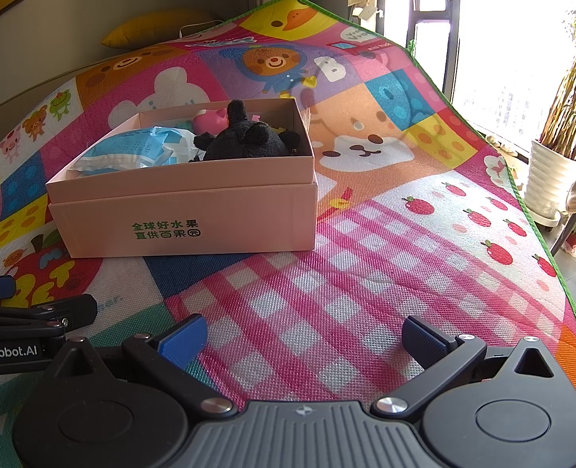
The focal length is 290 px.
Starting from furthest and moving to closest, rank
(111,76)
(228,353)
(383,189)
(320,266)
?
(111,76) → (383,189) → (320,266) → (228,353)

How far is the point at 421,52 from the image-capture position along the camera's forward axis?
2367 mm

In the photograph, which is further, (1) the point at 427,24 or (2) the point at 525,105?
(1) the point at 427,24

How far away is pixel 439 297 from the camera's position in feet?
0.553

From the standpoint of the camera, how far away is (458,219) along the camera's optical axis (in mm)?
248

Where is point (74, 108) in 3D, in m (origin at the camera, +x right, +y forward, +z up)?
(-0.345, 0.355, 0.205)

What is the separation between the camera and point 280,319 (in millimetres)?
161

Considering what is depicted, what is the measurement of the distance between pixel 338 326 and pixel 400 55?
20.27 inches

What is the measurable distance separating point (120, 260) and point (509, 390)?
24.1 centimetres

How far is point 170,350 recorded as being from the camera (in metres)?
0.092

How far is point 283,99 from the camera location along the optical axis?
0.326m

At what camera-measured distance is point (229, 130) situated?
21.7cm

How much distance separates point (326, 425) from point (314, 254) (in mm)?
160

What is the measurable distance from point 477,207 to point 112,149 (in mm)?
358

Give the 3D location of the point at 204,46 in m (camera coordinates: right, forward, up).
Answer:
(-0.154, 0.443, 0.337)

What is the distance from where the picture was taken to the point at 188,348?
10.5 centimetres

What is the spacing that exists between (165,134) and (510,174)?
19.03 inches

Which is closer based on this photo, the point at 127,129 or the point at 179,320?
the point at 179,320

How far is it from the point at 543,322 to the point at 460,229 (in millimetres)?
114

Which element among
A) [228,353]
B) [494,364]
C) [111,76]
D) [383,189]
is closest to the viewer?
[494,364]

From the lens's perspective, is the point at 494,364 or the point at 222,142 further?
the point at 222,142

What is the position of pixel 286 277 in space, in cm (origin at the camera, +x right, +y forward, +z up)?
(-0.1, 18.8, -2.8)

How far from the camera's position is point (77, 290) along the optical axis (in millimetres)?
178
